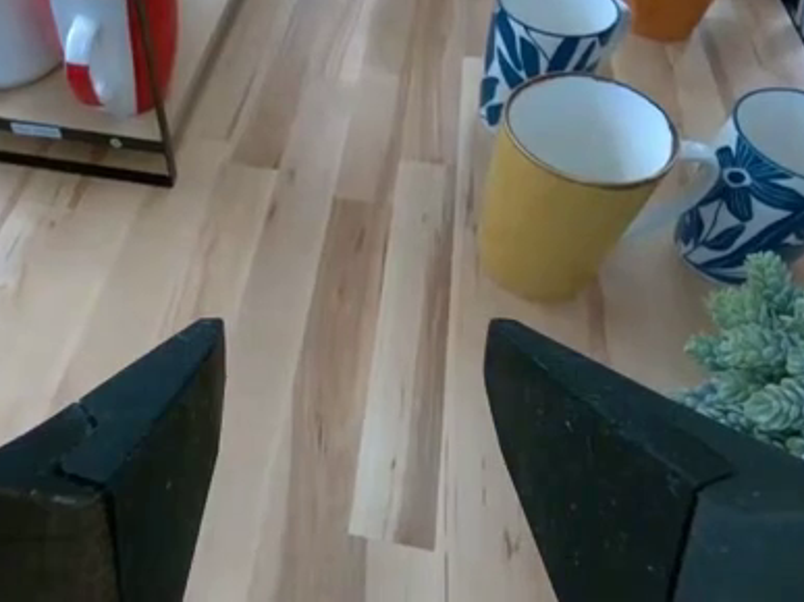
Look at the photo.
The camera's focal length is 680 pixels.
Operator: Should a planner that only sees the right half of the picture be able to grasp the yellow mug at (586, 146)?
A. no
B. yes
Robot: B.
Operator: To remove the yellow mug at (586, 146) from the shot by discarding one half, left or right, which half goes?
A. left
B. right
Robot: B.
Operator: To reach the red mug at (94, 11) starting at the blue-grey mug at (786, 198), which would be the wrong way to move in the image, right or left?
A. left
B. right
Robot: B.
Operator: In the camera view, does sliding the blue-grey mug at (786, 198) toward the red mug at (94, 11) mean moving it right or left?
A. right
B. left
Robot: B.
